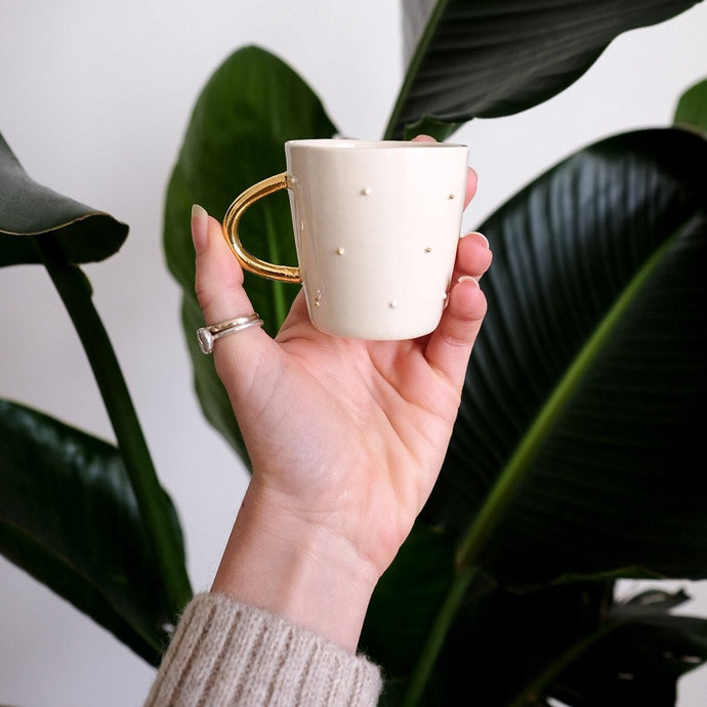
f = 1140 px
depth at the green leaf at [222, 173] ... 22 inches
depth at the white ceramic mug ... 16 inches
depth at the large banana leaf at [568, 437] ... 22 inches
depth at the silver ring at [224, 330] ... 17 inches
